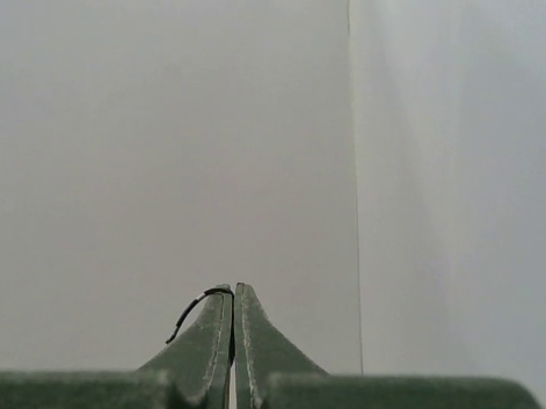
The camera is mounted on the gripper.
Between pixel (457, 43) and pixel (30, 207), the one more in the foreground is pixel (457, 43).
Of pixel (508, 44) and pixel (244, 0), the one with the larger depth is pixel (244, 0).
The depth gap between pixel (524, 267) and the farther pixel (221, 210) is 279 millimetres.
